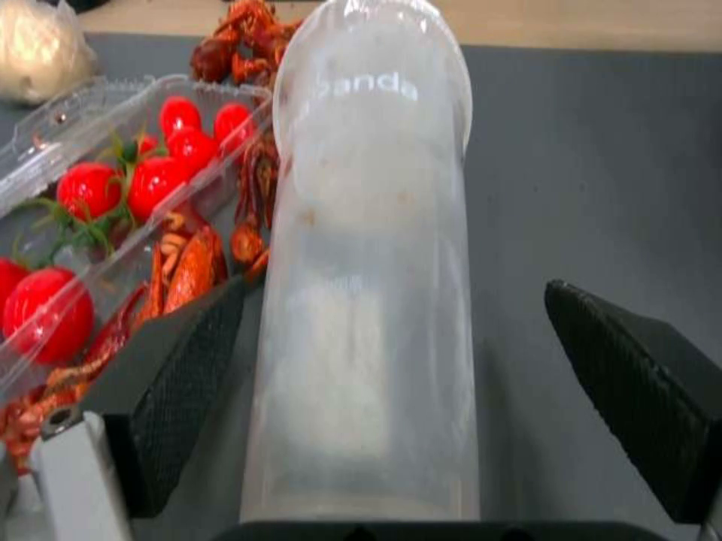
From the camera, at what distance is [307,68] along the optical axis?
141 mm

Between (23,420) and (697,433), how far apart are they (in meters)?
0.187

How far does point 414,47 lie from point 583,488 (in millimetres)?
128

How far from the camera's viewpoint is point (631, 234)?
189 millimetres

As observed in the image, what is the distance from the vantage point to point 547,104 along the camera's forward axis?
0.907 feet

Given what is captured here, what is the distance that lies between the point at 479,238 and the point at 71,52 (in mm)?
383

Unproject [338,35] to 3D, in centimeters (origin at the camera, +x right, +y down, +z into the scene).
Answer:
(-1.0, -6.7, 13.8)

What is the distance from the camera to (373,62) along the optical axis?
128 millimetres

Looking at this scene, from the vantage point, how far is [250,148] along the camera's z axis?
0.213 metres

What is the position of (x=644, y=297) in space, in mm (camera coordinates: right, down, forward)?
(127, 9, 165)

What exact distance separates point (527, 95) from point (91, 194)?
11.89 inches

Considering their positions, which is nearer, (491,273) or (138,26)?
(491,273)

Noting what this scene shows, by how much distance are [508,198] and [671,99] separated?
164 millimetres

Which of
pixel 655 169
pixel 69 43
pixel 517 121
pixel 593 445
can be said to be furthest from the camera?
pixel 69 43

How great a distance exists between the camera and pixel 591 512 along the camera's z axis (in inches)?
4.60

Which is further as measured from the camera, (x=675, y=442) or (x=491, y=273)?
(x=491, y=273)

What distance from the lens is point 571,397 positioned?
14.0 cm

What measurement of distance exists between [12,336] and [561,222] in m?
0.252

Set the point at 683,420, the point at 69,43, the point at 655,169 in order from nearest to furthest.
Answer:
the point at 683,420 < the point at 655,169 < the point at 69,43

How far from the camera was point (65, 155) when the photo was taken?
229 millimetres

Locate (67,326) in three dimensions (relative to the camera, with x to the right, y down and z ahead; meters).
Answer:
(-0.122, 0.017, 0.150)

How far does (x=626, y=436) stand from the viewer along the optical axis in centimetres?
8.9

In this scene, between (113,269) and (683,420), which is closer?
(683,420)
